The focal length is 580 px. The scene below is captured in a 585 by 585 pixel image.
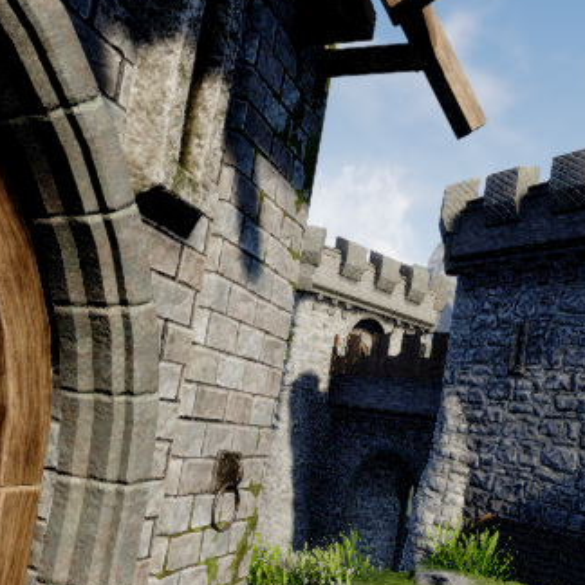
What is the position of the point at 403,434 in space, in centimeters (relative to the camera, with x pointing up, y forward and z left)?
(-674, 2606, -527)

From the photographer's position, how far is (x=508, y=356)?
1905cm

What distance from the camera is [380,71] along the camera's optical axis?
146 inches

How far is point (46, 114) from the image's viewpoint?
6.16 ft

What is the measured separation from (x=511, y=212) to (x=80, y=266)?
19528 millimetres

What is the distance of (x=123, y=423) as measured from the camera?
7.10 feet

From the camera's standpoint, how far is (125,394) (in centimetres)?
217

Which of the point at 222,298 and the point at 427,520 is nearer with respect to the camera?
the point at 222,298

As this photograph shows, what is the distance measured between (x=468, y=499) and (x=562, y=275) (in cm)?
813

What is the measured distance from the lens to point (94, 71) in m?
2.30

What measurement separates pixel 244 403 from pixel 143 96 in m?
1.66

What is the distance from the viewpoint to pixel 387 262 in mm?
32473

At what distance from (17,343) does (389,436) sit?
86.2 ft

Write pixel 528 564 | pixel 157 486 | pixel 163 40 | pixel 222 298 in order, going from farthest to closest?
pixel 528 564 > pixel 222 298 > pixel 157 486 > pixel 163 40

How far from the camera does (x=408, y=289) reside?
33.6 m

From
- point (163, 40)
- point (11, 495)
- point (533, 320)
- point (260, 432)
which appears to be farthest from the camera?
point (533, 320)

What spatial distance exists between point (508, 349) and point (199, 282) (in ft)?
59.5

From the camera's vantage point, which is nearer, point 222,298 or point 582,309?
point 222,298

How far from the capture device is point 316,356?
99.8ft

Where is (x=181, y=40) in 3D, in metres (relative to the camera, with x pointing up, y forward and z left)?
(1.00, 2.55, 0.43)

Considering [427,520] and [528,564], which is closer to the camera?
[528,564]

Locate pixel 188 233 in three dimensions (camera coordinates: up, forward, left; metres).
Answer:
(0.25, 2.80, 0.47)

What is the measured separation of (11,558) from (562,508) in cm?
1756
